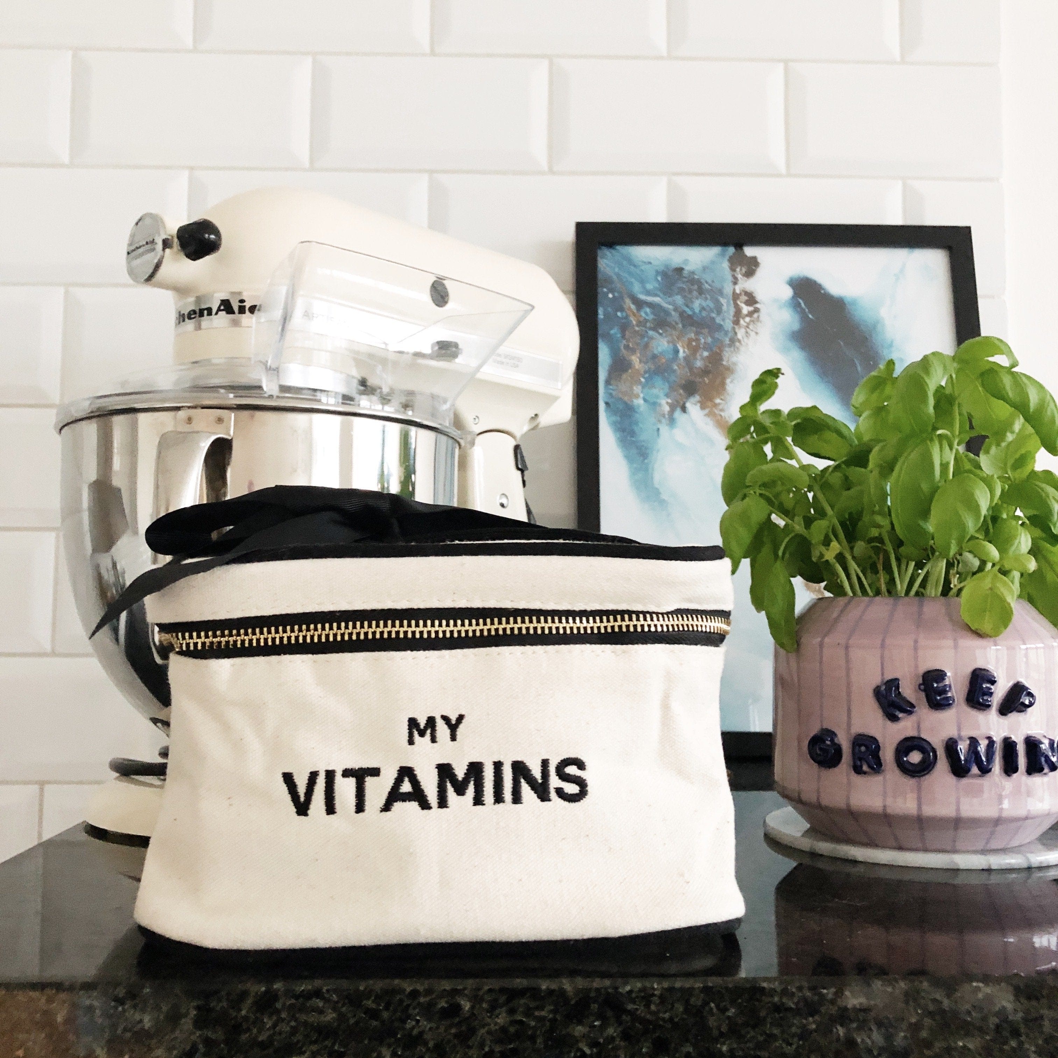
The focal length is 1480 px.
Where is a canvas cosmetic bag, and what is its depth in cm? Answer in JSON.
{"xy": [434, 730], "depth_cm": 57.5}
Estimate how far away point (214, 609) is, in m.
0.581
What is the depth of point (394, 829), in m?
0.568
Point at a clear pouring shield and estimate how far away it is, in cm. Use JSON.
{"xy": [378, 331], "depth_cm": 80.5}
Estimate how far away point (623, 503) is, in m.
1.056
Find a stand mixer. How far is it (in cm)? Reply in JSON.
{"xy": [300, 400], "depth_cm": 72.1}
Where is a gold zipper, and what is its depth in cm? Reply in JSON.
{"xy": [441, 629], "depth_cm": 58.1}
